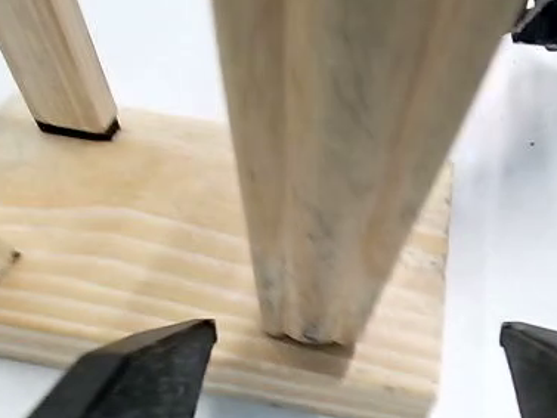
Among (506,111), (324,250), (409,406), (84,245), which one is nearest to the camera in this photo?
(324,250)

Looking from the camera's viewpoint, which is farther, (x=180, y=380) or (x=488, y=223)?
(x=488, y=223)

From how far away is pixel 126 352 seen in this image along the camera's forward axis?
73mm

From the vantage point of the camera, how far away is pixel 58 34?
227 mm

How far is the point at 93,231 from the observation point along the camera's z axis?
20.1 cm

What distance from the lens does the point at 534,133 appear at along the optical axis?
29.3 cm

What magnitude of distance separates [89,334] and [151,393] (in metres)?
0.101

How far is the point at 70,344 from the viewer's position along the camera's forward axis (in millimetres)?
165

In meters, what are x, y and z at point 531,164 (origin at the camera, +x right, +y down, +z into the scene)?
(0.158, -0.029, 0.270)

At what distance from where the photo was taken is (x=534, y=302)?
197 mm

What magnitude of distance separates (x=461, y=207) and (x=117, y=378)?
0.222m

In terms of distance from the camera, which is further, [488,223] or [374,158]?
[488,223]

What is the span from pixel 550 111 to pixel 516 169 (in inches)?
3.04

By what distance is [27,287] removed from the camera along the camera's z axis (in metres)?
0.179

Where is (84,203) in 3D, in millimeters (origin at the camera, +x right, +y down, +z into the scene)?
(-83, -1, 215)

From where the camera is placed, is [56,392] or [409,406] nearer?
[56,392]

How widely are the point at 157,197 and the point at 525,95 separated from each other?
0.886 feet

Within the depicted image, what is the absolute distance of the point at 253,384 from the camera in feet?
0.510

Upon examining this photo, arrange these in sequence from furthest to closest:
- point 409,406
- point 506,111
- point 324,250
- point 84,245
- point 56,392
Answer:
1. point 506,111
2. point 84,245
3. point 409,406
4. point 324,250
5. point 56,392

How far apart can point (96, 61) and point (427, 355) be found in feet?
0.671

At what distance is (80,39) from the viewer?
0.234 m

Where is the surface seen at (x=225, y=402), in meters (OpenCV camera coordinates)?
(-0.021, 0.073, 0.164)

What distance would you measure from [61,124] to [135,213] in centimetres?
7.6
